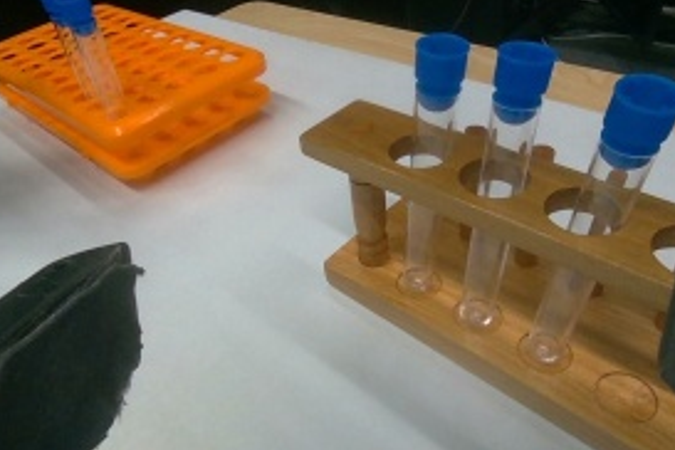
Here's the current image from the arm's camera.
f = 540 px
[request] The arm nudges the blue-capped tube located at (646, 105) directly toward the bright blue plastic cap located at (527, 58). In which image direction does the blue-capped tube move, left or right?
(A) right
(B) left
[reply] (B)
[request] If crop_x is updated from the blue-capped tube's center x to the bright blue plastic cap located at (527, 58)'s center x, does the crop move toward the left or right?
(A) right
(B) left
[reply] (B)
